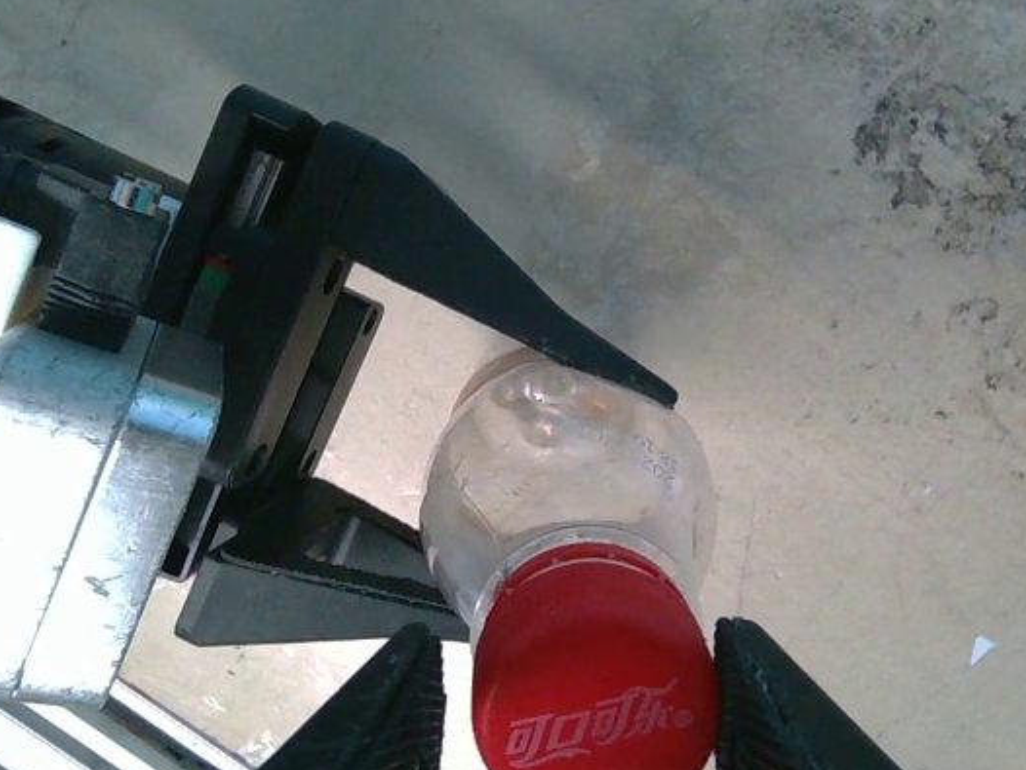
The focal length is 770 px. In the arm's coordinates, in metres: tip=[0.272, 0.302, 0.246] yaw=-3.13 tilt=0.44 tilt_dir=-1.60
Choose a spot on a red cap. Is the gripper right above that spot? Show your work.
Red cap: pixel (591, 708)
Going straight down, the gripper lands at: (577, 661)
Error right in the image ≈ 0.001 m
Error up in the image ≈ -0.005 m
Image right, in the arm's axes = (cos(yaw), sin(yaw)) = (cos(-3.13), sin(-3.13)) = (-1.000, -0.012)
Image up, in the arm's axes = (-sin(yaw), cos(yaw)) = (0.012, -1.000)
Move = error right * image right + error up * image up = 0.001 * (-1.000, -0.012) + (-0.005) * (0.012, -1.000) = (-0.001, 0.005) m
New position = tip + move = (0.272, 0.302) + (-0.001, 0.005) = (0.271, 0.307) m
Length of the move = sqrt((-0.001)^2 + 0.005^2) = 0.005 m
Lined up (within 0.02 m)? 0.005 < 0.02, so yes
